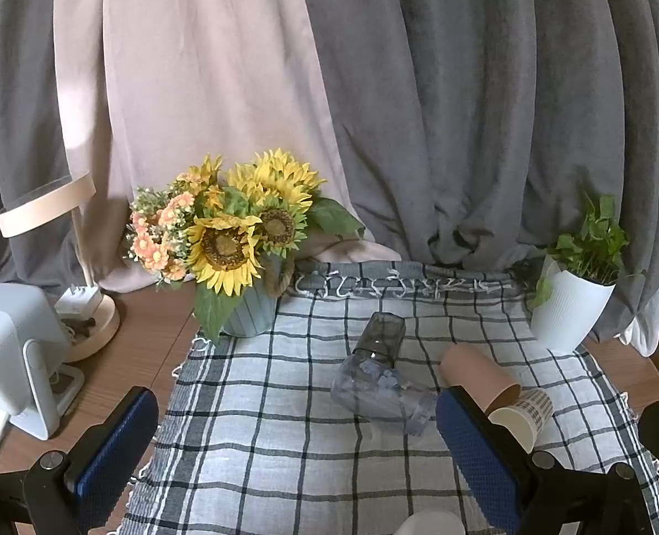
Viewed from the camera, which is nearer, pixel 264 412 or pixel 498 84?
pixel 264 412

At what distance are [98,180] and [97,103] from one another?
0.165 m

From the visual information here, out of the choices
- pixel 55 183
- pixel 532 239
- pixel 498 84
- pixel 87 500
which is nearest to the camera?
pixel 87 500

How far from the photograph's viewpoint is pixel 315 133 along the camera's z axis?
0.519 meters

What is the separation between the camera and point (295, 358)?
48.4 cm

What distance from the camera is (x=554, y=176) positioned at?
507mm

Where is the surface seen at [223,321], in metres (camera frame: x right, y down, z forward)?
(-0.125, 0.063, 0.383)

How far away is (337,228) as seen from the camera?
519mm

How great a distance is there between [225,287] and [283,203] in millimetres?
121

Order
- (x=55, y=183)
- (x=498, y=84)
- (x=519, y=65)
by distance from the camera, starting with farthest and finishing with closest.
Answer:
(x=55, y=183) → (x=498, y=84) → (x=519, y=65)

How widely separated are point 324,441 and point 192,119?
1.643 feet

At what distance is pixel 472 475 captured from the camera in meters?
0.079

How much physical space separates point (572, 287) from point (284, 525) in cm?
50.1

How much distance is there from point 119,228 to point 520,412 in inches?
30.78

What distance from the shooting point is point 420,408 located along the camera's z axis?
345mm

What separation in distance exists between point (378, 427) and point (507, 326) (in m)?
0.326

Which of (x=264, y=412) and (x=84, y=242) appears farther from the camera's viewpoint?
(x=84, y=242)

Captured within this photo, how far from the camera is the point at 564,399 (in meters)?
0.398

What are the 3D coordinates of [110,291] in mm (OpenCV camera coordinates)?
(-480, 45, 633)

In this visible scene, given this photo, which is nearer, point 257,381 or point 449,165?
point 257,381

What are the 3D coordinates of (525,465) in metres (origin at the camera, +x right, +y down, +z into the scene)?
(0.052, 0.049, 0.065)

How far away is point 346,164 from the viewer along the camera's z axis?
60.8cm

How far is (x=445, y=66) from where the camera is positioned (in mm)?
428
